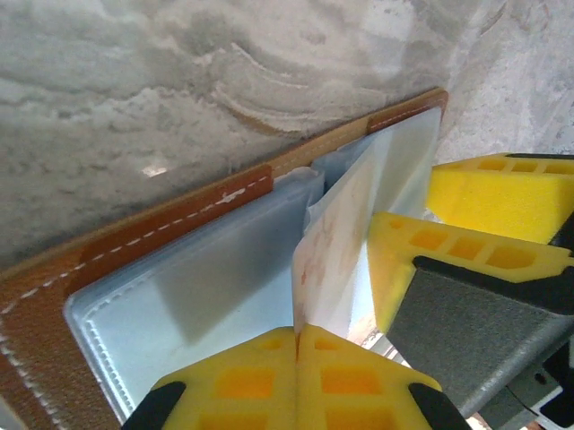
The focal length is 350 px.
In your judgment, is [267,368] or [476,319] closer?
[267,368]

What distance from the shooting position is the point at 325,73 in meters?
0.087

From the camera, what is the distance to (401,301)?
0.108 metres

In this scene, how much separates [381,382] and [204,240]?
0.142 ft

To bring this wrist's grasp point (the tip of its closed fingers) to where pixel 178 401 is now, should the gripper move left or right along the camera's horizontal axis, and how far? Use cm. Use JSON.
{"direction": "left", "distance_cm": 2.0}

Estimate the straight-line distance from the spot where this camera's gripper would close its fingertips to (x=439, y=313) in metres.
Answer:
0.042

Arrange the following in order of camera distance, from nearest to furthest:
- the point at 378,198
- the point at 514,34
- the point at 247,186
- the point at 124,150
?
1. the point at 124,150
2. the point at 247,186
3. the point at 378,198
4. the point at 514,34

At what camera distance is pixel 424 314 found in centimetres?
10.3

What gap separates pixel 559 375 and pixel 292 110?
0.313 feet

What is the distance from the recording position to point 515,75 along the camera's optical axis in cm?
21.7

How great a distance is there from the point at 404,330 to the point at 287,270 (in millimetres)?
45

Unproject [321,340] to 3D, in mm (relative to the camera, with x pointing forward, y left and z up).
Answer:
(81, -7, -29)

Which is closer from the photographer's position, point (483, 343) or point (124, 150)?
point (124, 150)

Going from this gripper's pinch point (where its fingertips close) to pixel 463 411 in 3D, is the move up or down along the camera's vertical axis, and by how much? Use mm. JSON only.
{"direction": "down", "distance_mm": 26}

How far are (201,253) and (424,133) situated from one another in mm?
102

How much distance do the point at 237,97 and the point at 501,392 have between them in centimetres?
11.0

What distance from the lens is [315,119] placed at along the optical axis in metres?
0.091

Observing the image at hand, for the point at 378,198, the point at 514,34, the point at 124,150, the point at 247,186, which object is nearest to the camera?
the point at 124,150

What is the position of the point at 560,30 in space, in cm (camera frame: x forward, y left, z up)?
(25.1, -19.3, 13.4)

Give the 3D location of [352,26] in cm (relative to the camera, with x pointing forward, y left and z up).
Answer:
(8.6, -1.5, 4.7)

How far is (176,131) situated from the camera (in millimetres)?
63

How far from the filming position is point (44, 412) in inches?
2.52

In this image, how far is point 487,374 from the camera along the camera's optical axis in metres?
0.096

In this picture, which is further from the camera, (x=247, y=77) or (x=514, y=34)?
(x=514, y=34)

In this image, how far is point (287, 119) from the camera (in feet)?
0.274

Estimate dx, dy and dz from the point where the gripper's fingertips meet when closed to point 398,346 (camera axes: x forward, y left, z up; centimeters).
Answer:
(2.5, -3.5, -0.9)

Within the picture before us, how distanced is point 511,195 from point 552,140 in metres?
0.494
